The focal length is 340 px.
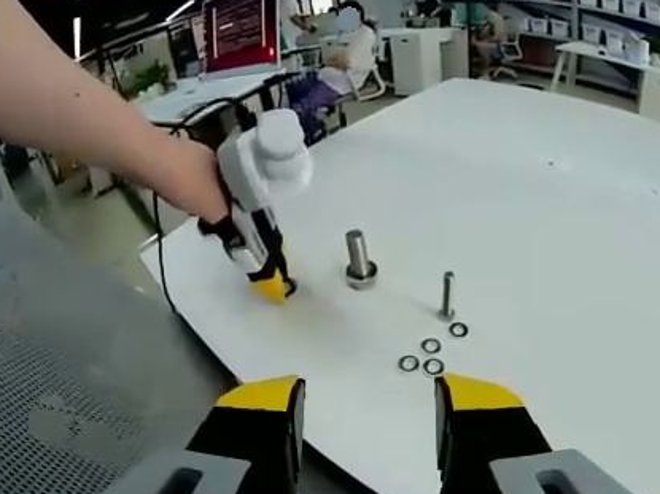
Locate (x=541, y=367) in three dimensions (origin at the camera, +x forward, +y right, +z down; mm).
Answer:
(249, 190, 114)

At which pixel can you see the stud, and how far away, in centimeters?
(360, 258), 35.8 centimeters

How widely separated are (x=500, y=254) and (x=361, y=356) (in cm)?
21.0

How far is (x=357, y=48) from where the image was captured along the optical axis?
7.058ft

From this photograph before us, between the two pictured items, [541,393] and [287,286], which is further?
[287,286]

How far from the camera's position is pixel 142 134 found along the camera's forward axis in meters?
0.23

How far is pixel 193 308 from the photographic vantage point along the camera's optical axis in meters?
0.40

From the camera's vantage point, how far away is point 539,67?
3887 millimetres

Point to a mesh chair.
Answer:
[34, 424]

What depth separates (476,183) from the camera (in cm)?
50.0

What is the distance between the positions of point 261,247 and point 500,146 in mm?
529

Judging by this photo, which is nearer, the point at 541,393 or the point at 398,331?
the point at 541,393

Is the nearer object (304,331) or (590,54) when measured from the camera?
(304,331)

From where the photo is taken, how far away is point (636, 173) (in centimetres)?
43.6

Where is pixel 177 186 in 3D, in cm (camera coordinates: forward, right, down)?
(25.9, -12.9, -4.9)

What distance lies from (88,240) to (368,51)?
267.2cm

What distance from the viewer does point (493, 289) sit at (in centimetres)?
33.3

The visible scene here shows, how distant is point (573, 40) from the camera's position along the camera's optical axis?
131.74 inches

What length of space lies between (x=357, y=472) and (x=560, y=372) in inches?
7.82
